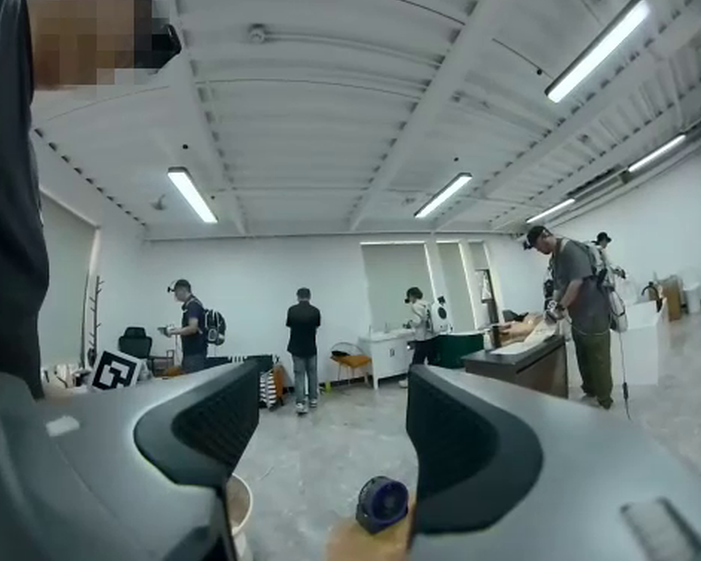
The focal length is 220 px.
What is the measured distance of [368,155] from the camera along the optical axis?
2.230m

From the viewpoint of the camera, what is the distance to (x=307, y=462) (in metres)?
1.564

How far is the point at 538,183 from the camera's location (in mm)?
3092

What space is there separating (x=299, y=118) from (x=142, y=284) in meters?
3.694

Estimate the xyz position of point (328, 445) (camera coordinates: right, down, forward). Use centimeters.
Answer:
(-17.7, 149.8, 181.2)

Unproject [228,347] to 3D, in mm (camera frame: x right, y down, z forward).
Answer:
(-1904, 1096, 3227)

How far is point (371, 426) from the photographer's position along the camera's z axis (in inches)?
84.22

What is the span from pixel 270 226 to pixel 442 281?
11.468 ft

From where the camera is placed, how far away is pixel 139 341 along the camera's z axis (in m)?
2.431

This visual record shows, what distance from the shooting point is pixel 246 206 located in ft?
9.622

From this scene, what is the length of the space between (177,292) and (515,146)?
4.395m

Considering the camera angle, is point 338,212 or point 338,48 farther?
point 338,212

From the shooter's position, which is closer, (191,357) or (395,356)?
(191,357)

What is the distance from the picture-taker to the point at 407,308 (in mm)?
4217

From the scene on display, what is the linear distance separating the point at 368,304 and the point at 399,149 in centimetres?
261.9

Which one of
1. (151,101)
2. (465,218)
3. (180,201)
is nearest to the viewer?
(151,101)

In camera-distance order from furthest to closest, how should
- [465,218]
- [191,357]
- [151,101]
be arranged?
[465,218], [191,357], [151,101]

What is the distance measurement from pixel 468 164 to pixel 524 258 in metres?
3.746

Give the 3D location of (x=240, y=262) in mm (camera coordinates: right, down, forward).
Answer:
(-1848, -278, 3508)

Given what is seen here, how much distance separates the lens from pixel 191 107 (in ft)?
3.655

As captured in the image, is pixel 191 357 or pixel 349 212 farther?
pixel 349 212

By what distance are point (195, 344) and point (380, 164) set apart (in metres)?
2.898

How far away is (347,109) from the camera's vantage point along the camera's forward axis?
1578 mm
